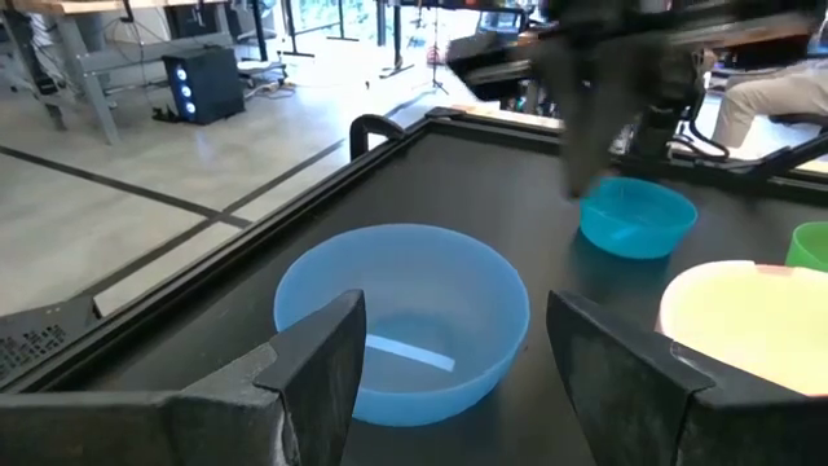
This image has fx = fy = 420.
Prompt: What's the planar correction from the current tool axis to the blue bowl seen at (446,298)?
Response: right 1.3 cm, then down 11.4 cm

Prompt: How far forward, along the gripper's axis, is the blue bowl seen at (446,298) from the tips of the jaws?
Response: 21.8 cm

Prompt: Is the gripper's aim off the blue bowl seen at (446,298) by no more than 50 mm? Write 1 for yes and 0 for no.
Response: 0

